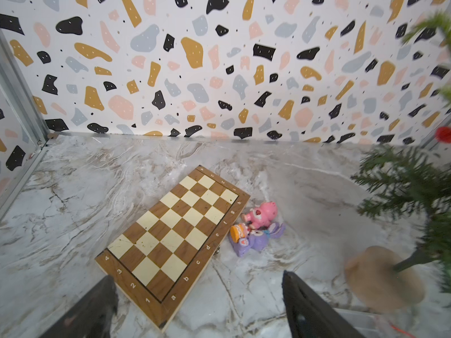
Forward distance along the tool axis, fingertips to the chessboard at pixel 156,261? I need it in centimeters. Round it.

Looks like 12 centimeters.

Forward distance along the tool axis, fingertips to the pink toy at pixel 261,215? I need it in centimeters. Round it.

Looks like 20 centimeters.

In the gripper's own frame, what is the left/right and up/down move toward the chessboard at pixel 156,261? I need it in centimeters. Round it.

Move 6 centimeters left and 12 centimeters down.

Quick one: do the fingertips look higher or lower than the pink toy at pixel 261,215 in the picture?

In the picture, the fingertips appear lower than the pink toy at pixel 261,215.

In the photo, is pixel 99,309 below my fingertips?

Yes.

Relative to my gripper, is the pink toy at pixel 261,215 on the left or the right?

My answer: right.

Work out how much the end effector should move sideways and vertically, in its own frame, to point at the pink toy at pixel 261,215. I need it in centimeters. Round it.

You'd move 11 centimeters right and 12 centimeters down.

